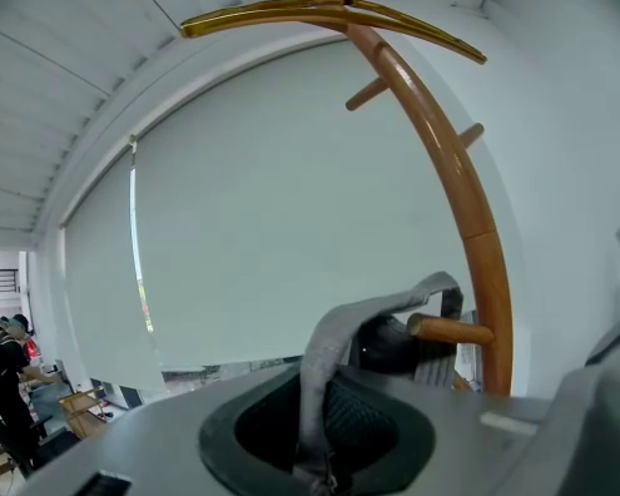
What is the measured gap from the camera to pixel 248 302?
29.55 inches

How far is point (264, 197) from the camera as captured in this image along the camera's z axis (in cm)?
79.5

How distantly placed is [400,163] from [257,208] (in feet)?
2.061

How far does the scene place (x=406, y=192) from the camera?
0.707m

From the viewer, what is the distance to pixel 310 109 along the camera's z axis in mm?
821

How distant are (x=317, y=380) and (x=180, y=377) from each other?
2112 millimetres

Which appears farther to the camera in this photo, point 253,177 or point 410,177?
point 253,177

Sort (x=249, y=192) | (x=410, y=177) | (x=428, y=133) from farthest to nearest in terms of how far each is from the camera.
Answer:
(x=249, y=192)
(x=410, y=177)
(x=428, y=133)

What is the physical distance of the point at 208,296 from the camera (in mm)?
788

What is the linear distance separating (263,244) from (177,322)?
0.637 meters

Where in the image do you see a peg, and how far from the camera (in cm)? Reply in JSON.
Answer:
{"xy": [447, 328], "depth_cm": 11.8}

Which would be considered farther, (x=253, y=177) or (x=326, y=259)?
(x=253, y=177)

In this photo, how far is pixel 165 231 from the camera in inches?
34.62

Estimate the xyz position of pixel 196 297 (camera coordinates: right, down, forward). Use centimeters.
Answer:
(-54.9, 22.9, 79.9)

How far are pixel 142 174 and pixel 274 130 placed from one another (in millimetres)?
959

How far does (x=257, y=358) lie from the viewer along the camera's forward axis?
0.715 m

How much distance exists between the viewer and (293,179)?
0.784m

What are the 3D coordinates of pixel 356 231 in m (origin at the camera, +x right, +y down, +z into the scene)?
(0.177, -0.066, 0.717)
